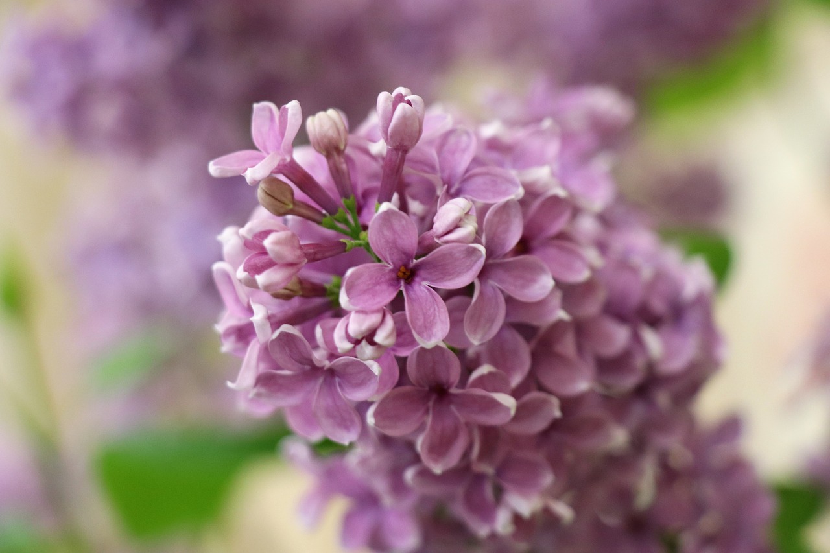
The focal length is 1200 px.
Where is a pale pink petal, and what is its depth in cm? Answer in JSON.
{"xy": [443, 439], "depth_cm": 14.7}
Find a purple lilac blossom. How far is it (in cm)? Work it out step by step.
Position in the image: (486, 341)
Edges: (220, 159), (764, 541)
Apparent size = sqrt((764 - 220)^2 + (541 - 159)^2) = 665 px
Actual size: about 8.5 cm
Distance from the camera = focal length * actual size / apparent size = 1200 * 8.5 / 665 = 15.3 cm
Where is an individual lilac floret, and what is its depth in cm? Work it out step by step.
Position in the image: (411, 275)
Edges: (369, 243), (462, 286)
Apparent size = sqrt((462 - 369)^2 + (286 - 243)^2) = 102 px
Actual size: about 1.2 cm
Distance from the camera = focal length * actual size / apparent size = 1200 * 1.2 / 102 = 14.1 cm
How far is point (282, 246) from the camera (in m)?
0.140
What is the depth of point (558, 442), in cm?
15.9
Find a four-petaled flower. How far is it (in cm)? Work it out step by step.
Position in the image: (439, 408)
Edges: (378, 401), (512, 416)
Apparent size = sqrt((512 - 378)^2 + (416 - 401)^2) = 135 px
Actual size: about 1.6 cm
Distance from the camera = focal length * actual size / apparent size = 1200 * 1.6 / 135 = 14.2 cm
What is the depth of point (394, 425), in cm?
14.5
